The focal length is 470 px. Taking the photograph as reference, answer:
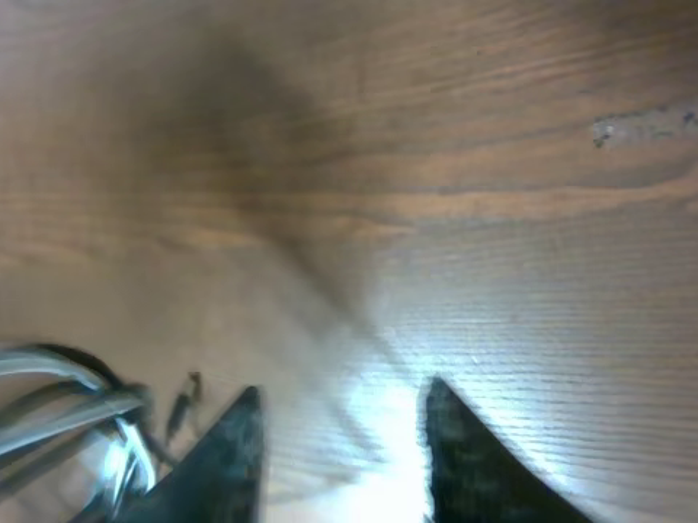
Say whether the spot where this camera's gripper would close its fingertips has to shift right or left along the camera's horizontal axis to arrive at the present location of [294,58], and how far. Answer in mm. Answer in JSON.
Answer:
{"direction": "left", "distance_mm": 33}

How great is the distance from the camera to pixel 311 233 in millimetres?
321

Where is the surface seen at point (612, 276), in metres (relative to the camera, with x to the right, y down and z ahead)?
(0.141, 0.008, 0.257)

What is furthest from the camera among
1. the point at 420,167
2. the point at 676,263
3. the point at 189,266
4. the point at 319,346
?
the point at 189,266

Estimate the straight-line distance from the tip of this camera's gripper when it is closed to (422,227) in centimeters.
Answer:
21.1

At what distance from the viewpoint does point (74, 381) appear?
422mm

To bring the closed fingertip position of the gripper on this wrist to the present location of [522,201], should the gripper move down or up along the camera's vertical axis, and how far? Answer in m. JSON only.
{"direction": "up", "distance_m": 0.069}

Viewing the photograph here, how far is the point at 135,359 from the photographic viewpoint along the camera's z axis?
1.284 feet

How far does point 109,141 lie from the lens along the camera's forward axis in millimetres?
383

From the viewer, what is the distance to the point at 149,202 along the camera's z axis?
0.373 m

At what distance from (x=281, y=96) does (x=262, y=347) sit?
17.8 centimetres

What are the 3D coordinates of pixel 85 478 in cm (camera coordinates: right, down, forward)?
(-24.5, 20.2, 42.8)

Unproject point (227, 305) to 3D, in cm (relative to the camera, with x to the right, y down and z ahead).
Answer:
(-9.1, 3.3, 35.2)

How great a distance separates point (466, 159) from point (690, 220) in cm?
11.7

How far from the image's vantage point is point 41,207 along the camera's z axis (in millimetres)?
420

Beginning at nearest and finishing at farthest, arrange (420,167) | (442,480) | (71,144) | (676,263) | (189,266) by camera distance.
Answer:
1. (442,480)
2. (676,263)
3. (420,167)
4. (189,266)
5. (71,144)

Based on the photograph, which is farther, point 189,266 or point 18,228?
point 18,228

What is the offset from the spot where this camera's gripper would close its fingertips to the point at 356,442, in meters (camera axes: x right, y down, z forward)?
(0.009, 0.088, 0.225)

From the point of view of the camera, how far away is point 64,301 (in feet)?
1.373

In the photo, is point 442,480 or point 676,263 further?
point 676,263

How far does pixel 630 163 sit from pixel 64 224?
0.432 metres

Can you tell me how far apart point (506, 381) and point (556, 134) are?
0.143 meters

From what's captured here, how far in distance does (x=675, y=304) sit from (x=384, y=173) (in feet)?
0.568

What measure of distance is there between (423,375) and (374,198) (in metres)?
0.117

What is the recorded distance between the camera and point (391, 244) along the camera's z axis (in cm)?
30.1

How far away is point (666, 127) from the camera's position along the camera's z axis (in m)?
0.242

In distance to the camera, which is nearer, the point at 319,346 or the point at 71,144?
the point at 319,346
